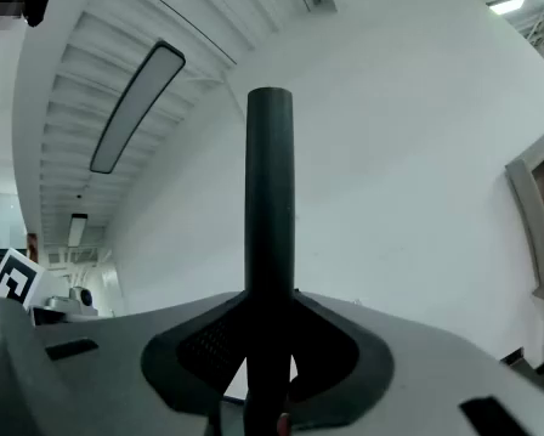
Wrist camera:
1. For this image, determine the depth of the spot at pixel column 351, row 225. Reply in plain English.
The spot at pixel column 351, row 225 is at a depth of 0.847 metres.
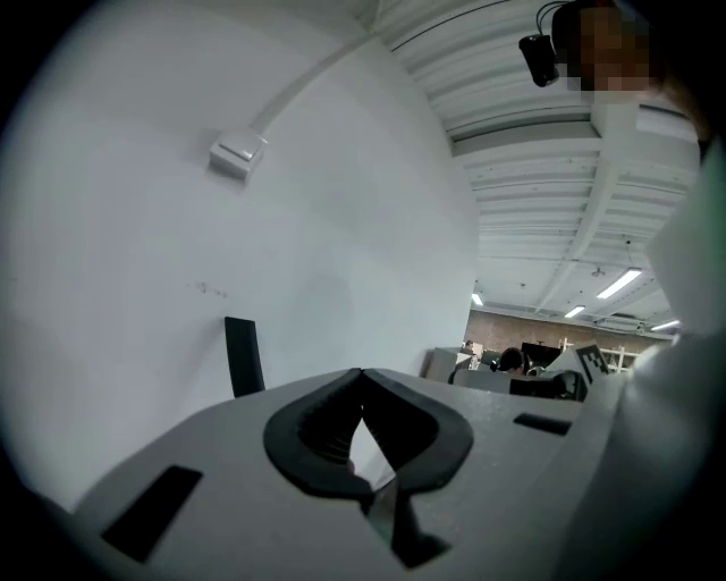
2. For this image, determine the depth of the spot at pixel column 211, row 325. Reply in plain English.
The spot at pixel column 211, row 325 is at a depth of 0.266 metres.
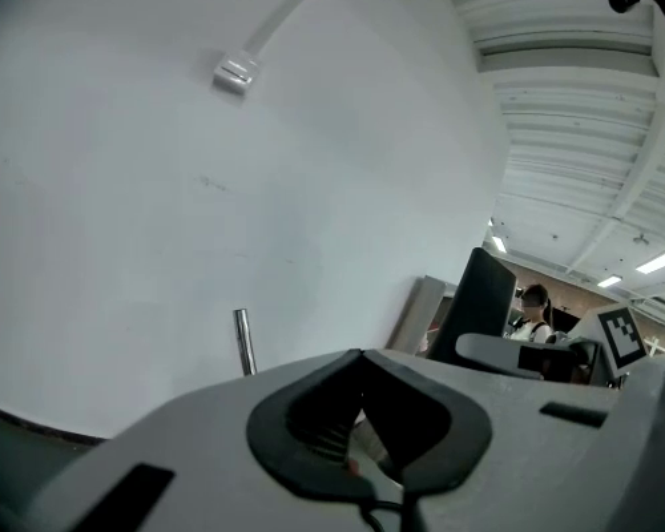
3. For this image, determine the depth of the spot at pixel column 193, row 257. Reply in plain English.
The spot at pixel column 193, row 257 is at a depth of 0.468 metres.
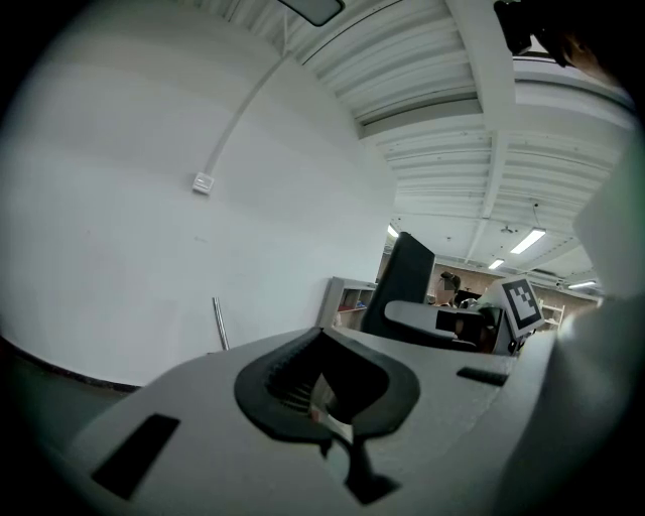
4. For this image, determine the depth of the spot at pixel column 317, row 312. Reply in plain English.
The spot at pixel column 317, row 312 is at a depth of 1.339 metres.
